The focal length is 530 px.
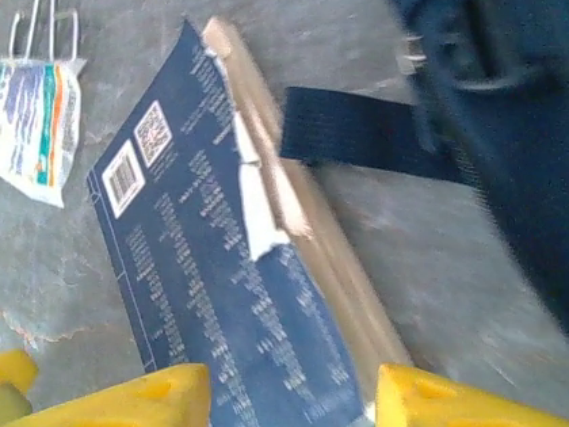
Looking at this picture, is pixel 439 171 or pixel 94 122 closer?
pixel 439 171

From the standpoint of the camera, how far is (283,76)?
234mm

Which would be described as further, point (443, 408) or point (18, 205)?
point (18, 205)

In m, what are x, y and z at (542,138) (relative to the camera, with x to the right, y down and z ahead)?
(0.067, -0.019, 0.134)

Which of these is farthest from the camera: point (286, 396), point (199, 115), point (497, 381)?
point (199, 115)

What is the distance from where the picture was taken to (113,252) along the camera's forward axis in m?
0.29

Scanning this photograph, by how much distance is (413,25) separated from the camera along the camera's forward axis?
162mm

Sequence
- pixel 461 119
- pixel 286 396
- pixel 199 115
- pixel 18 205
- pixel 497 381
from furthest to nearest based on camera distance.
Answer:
pixel 18 205 > pixel 199 115 > pixel 286 396 > pixel 497 381 > pixel 461 119

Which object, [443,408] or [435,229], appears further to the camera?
[435,229]

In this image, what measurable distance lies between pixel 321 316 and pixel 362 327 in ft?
0.05

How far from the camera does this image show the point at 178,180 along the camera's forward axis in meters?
0.25

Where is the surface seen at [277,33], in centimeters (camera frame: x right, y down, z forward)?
(-0.3, -8.2, 23.7)

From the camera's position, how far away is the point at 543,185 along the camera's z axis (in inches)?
5.22

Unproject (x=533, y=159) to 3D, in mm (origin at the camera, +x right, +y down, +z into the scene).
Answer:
(64, -14, 135)

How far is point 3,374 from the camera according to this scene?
9.65 inches

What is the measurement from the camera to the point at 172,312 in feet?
0.82

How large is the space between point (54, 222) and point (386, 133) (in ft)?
0.82

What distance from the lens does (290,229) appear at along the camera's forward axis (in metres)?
0.20

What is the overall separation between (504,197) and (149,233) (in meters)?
0.18

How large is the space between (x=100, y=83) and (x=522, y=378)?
279 mm

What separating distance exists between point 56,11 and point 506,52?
329 mm

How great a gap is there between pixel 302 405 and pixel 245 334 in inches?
1.47

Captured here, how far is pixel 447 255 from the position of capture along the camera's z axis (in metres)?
0.18
